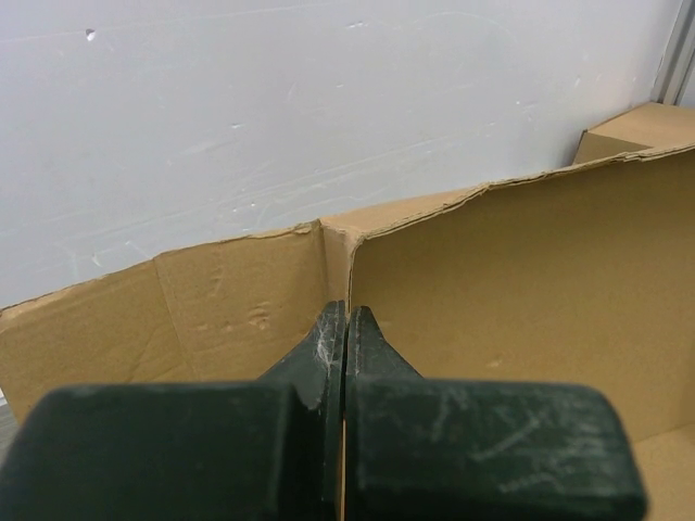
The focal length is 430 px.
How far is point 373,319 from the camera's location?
130mm

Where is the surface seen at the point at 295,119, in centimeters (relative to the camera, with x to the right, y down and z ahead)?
(-4.4, -12.1, 36.1)

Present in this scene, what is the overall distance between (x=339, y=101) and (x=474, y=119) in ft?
0.567

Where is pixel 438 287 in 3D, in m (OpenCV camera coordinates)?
(0.039, 0.011, 0.186)

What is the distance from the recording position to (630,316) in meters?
0.217

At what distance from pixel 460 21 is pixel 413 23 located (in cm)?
5.6

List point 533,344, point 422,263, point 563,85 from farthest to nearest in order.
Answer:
point 563,85
point 533,344
point 422,263

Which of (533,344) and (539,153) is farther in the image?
(539,153)

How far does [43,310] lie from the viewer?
155 millimetres

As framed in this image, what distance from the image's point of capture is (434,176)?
0.473 metres

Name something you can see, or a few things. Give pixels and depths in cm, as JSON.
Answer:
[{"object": "wall", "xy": [565, 92], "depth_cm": 52.0}, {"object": "box", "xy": [521, 282], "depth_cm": 19.5}]

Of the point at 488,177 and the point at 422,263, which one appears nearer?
the point at 422,263

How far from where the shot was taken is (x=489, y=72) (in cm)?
44.3

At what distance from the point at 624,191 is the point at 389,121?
26.1 centimetres

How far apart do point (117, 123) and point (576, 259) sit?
301mm

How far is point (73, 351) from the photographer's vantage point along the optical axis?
0.164 meters

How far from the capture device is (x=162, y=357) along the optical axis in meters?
0.183

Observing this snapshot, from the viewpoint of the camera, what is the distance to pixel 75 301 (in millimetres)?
160
